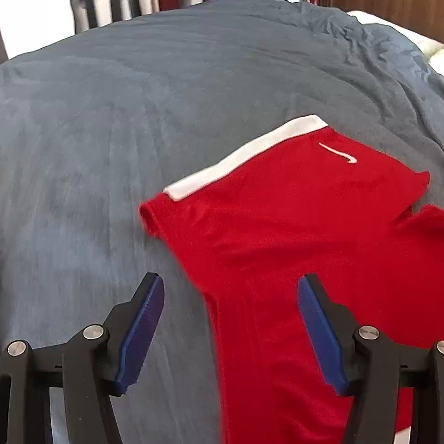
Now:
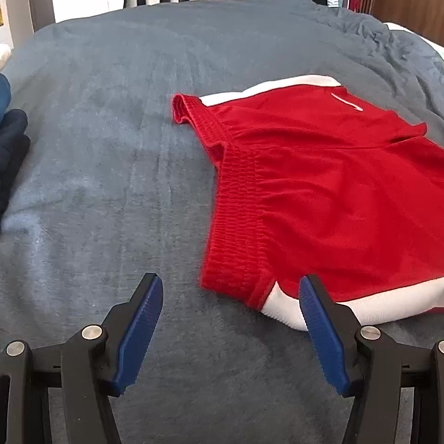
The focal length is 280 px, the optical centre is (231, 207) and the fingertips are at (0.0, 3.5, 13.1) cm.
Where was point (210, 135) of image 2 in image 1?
[193, 265]
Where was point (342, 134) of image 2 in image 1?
[341, 230]
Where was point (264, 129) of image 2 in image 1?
[252, 246]
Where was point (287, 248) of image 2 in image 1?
[302, 426]
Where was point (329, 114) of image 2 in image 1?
[321, 187]
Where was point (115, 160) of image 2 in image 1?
[93, 307]
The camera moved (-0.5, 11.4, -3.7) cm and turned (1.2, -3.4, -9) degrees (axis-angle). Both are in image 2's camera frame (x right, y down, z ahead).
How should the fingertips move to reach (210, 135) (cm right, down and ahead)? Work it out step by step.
Match in image 1: (193, 265)
Lens distortion: small
Corrected for the turn = (193, 265) rotated by (-1.2, 3.4, 9) degrees = (201, 265)
Shift in y = 265 - 135 = 130 px
Pixels from centre = 265 - 207 = 58 px
Depth = (focal length * move down - pixels from centre * move ahead) / shift = (280 * 11.4 - 58 * (-3.7)) / 130 = (3192 - (-214.6)) / 130 = 3406.6 / 130 = 26.2 cm
Right of the camera: about -2.0 cm
Down from the camera: about -7.0 cm
Offset = (right, down, depth) - fingertips = (-2.0, -7.0, 26.2) - (0.0, 3.5, 13.1) = (-2.0, -10.5, 13.1) cm
Between the fingers? no
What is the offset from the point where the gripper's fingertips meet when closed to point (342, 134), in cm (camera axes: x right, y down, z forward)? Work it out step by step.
Match in image 1: (341, 230)
Lens distortion: too large to triangulate
Estimated depth: about 27.3 cm
Right of the camera: about 11.8 cm
Down from the camera: about -7.8 cm
Offset = (right, down, depth) - fingertips = (11.8, -7.8, 27.3) - (0.0, 3.5, 13.1) = (11.8, -11.3, 14.2) cm
Between the fingers? no
